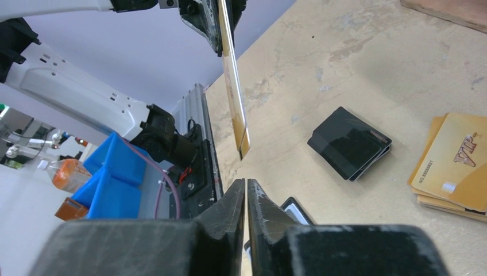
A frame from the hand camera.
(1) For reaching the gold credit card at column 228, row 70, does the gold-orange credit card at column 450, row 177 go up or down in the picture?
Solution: up
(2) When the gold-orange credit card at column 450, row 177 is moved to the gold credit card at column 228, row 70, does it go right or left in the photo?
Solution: left
